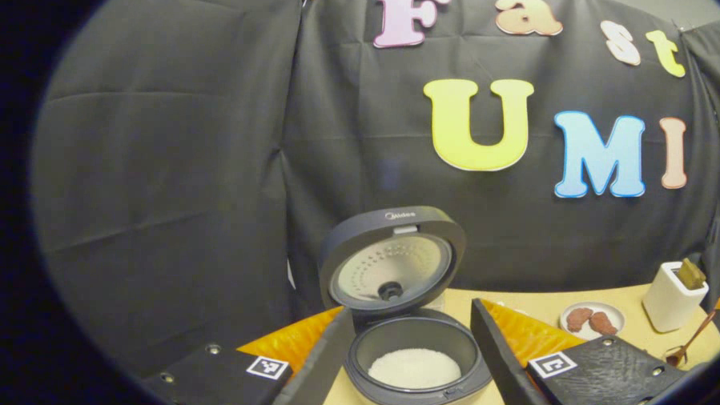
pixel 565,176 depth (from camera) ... 573mm
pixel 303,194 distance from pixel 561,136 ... 900mm
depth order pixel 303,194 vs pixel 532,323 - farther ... pixel 303,194
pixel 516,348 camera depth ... 77mm
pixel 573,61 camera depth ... 463mm
